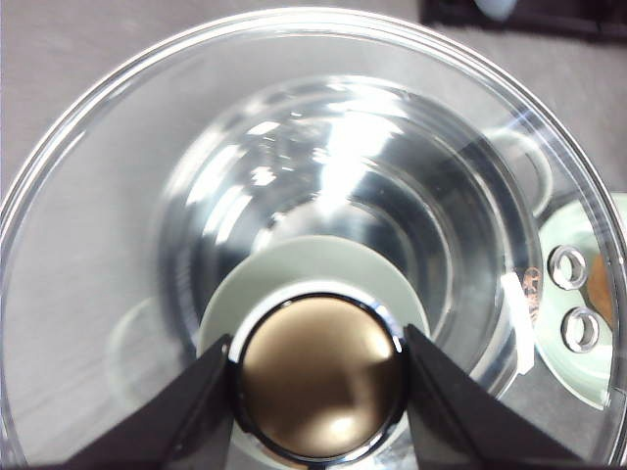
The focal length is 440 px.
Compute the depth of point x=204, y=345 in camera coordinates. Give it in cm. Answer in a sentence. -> The depth of point x=204, y=345 is 11.2 centimeters.
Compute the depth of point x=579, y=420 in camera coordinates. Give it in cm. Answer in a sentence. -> The depth of point x=579, y=420 is 40.7 centimeters.
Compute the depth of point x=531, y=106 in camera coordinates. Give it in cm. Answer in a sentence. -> The depth of point x=531, y=106 is 16.0 centimeters.
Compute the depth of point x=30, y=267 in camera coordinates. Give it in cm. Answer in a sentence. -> The depth of point x=30, y=267 is 39.8 centimeters.
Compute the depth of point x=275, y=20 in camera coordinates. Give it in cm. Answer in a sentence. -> The depth of point x=275, y=20 is 15.8 centimeters.
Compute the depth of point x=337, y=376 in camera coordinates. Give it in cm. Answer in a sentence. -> The depth of point x=337, y=376 is 8.9 centimeters.
